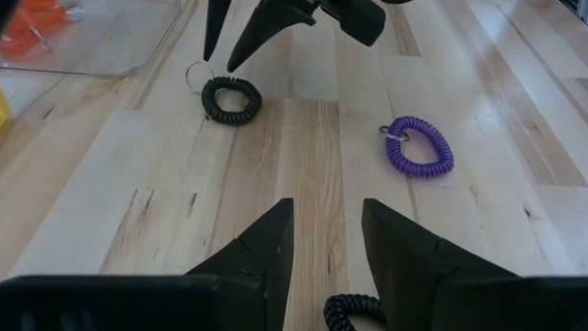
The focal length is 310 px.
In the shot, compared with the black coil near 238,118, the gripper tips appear lower.
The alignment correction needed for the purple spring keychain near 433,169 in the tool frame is 7.9 cm to the right and 2.3 cm down.
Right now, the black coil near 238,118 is 14.5 cm from the gripper tips.
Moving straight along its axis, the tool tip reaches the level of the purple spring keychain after 10.0 cm.
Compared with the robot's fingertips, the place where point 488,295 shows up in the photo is lower.
